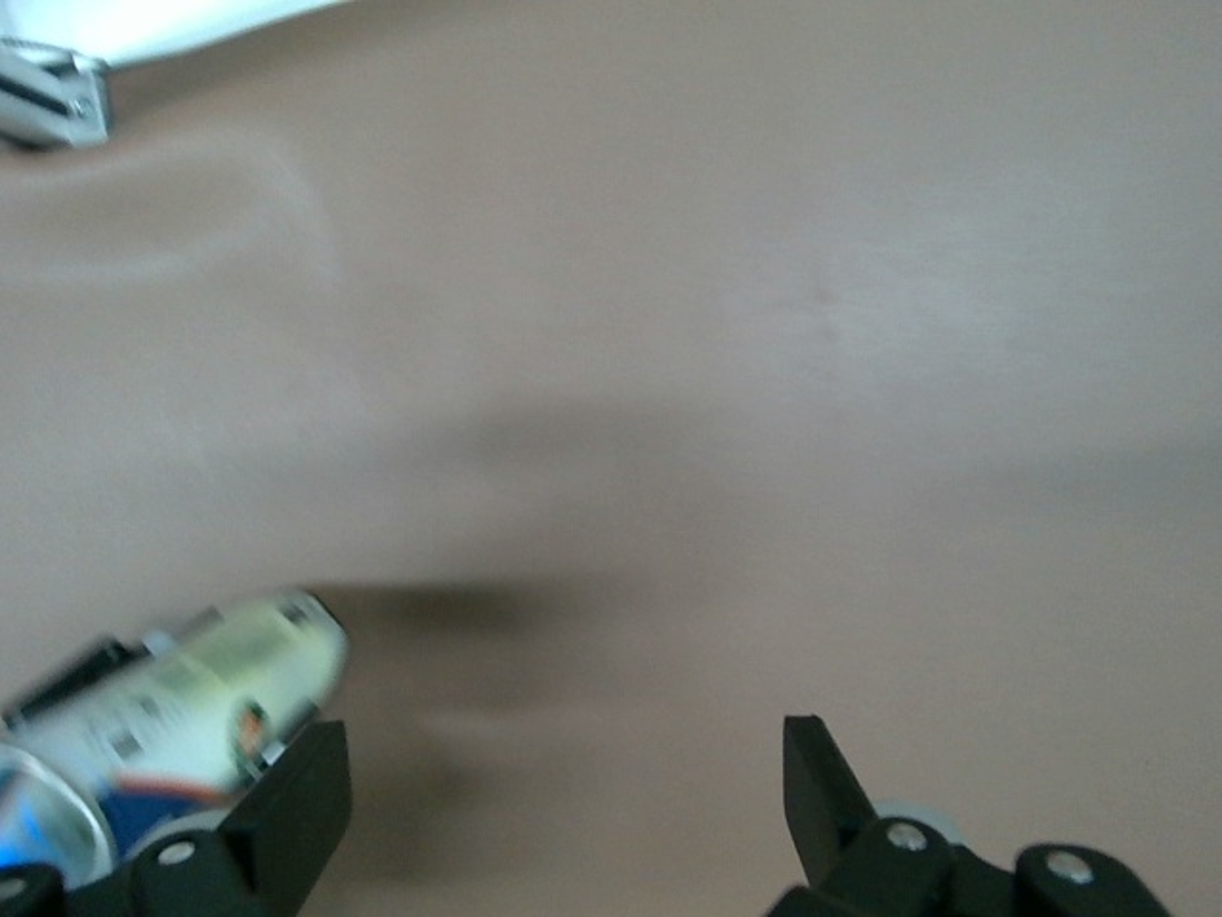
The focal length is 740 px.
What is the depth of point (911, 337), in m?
0.408
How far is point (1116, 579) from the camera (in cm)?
41.1
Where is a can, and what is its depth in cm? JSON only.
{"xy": [159, 744], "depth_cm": 29.4}
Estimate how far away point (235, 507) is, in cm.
46.3
